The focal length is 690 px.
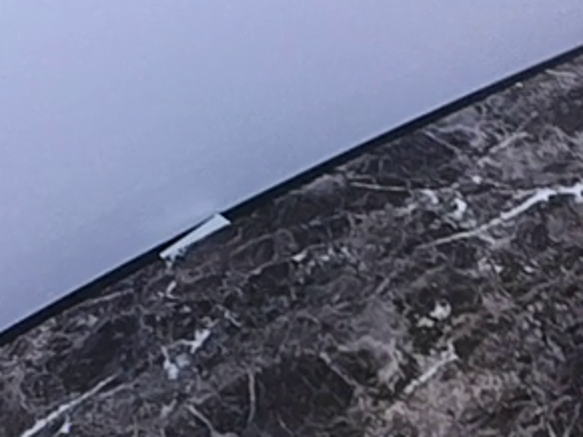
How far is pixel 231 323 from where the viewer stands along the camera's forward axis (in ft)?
1.476

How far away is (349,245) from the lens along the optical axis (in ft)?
1.622

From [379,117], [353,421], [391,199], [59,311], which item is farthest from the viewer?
[379,117]

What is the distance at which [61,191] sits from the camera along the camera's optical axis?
469 millimetres

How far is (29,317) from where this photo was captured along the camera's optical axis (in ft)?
1.621

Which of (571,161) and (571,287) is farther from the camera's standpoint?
(571,161)

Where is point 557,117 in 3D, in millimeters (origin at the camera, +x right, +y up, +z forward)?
(241, 97, 595)

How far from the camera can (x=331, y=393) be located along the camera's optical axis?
0.398 meters

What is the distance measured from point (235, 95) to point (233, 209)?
99 millimetres

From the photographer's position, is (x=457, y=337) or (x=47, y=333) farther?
(x=47, y=333)

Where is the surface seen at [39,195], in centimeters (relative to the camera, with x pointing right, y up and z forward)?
(-17.6, 1.9, 46.0)

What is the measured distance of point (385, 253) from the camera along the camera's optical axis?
483 millimetres

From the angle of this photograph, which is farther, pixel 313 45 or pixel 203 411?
pixel 313 45

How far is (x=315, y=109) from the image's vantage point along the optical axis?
22.40 inches

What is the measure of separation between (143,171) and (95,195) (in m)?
0.040

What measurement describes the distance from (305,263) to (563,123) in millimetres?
283

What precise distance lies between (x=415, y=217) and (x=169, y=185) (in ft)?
0.616

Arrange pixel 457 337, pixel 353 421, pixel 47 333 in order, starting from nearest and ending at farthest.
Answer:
pixel 353 421 → pixel 457 337 → pixel 47 333

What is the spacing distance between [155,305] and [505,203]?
0.891 ft

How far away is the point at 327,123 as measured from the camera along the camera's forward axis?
1.913 ft

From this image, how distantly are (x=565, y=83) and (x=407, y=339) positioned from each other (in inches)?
14.40

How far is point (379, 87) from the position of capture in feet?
1.958

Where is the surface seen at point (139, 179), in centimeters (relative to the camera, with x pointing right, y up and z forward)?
(-11.3, 3.0, 50.4)
